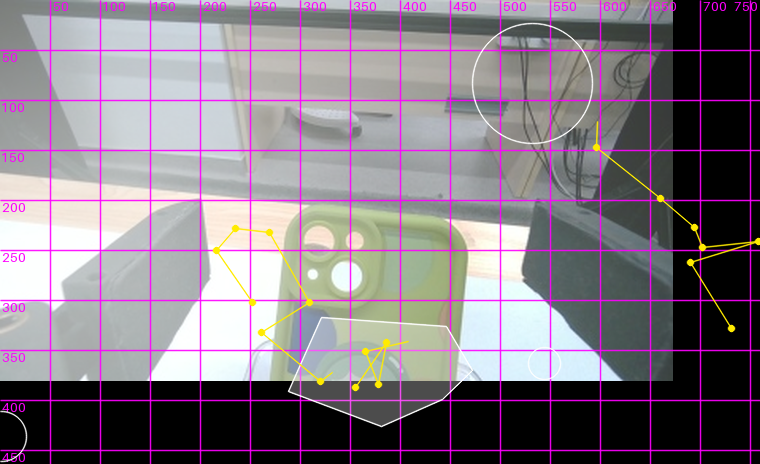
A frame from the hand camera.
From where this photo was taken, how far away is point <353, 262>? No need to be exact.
15 cm.
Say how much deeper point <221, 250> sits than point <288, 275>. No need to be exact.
16 cm.
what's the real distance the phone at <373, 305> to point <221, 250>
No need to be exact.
20 cm.
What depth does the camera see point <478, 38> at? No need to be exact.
111 cm.
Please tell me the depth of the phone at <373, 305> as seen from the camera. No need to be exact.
15 cm.
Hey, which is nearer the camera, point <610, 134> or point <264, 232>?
Point <264, 232>.
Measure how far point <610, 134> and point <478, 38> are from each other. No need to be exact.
71 cm.
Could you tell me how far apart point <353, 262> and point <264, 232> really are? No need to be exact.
21 cm.
